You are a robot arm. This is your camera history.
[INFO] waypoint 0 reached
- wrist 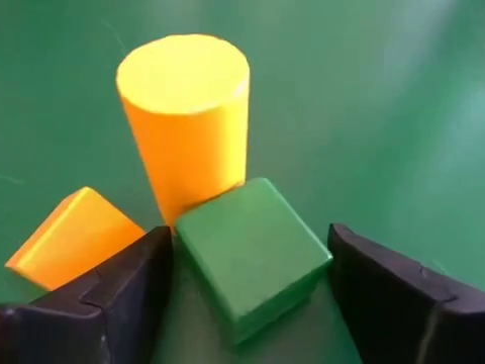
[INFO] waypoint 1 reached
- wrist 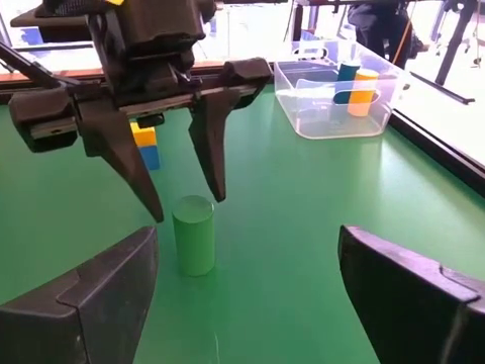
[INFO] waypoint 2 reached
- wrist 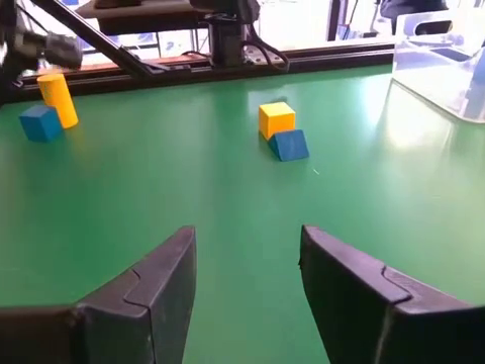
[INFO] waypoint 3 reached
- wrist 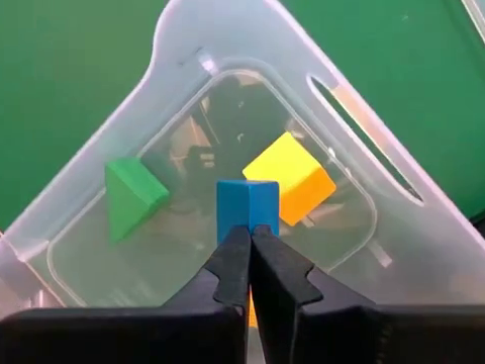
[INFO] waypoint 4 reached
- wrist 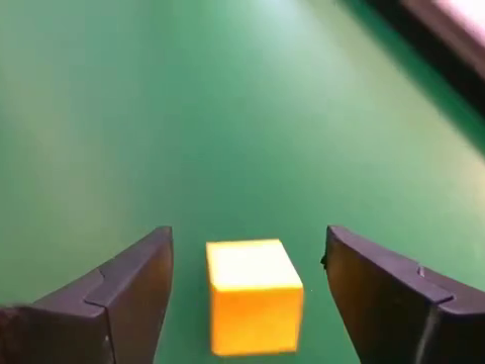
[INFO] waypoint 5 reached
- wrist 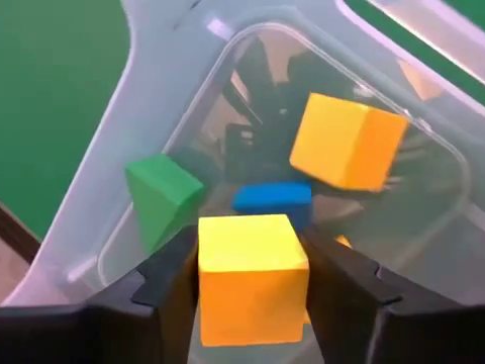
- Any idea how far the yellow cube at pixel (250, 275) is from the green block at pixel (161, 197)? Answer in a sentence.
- That's roughly 6.8cm.
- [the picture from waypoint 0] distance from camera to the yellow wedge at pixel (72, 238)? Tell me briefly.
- Around 8.9cm.
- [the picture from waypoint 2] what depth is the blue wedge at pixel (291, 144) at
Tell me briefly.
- Maybe 31.9cm.
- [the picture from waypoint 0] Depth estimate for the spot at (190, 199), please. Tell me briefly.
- Roughly 8.4cm from the viewpoint.
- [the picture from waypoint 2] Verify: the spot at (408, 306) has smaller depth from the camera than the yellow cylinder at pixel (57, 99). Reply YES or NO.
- YES.
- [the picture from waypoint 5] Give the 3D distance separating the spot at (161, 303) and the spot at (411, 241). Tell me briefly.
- About 13.3cm apart.
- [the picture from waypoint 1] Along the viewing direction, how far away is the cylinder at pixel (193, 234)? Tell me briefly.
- Roughly 23.2cm from the viewpoint.
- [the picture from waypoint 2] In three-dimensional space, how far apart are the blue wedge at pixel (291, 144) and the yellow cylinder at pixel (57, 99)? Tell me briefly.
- 27.5cm or so.
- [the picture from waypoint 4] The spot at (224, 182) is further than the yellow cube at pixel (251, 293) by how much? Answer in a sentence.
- The spot at (224, 182) is 3.9cm farther back.
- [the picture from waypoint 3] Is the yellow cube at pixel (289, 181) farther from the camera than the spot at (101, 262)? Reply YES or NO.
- NO.
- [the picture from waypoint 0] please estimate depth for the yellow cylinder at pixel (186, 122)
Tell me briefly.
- Somewhere near 6.2cm.
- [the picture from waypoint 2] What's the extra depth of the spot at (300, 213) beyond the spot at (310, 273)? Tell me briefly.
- 16.3cm farther.
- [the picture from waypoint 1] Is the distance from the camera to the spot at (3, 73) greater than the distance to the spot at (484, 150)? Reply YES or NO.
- YES.
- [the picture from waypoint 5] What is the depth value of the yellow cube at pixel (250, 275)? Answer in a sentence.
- The yellow cube at pixel (250, 275) sits about 8.9cm away.
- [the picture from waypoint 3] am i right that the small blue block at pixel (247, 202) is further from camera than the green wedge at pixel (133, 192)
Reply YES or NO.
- NO.
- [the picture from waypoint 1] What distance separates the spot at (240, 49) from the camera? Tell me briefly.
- 279.2cm.
